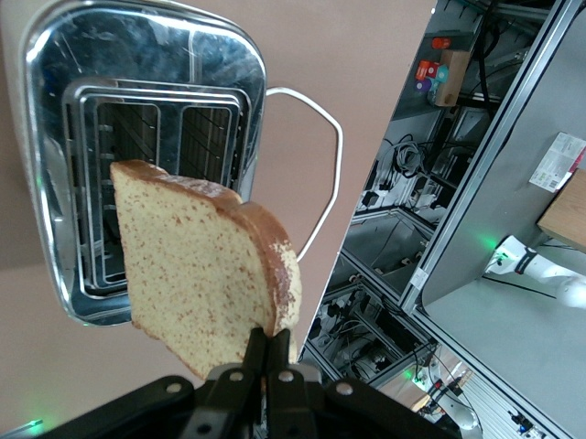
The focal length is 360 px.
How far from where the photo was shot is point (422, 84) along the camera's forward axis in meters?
1.74

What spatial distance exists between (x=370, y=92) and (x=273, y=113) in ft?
0.64

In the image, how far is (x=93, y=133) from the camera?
8.25 inches

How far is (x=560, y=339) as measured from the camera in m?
1.48

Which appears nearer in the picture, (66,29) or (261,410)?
(261,410)

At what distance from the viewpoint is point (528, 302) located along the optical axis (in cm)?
165.8

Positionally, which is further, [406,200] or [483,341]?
[406,200]

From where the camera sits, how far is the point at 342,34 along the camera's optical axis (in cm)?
50.6

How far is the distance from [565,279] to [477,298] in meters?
0.36

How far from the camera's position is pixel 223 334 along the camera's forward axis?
6.80 inches

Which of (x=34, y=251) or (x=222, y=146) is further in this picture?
(x=34, y=251)

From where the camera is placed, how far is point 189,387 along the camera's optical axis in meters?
0.11

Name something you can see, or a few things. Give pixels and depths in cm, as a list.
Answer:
- bread (202, 274): 17.4 cm

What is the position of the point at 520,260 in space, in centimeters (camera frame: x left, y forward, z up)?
(-105.3, 164.3, -18.4)

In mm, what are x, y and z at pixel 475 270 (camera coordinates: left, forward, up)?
(-859, 1678, -235)

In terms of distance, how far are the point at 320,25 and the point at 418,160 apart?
5.746ft

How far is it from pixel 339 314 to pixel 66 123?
8.245ft

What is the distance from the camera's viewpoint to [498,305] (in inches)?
63.67
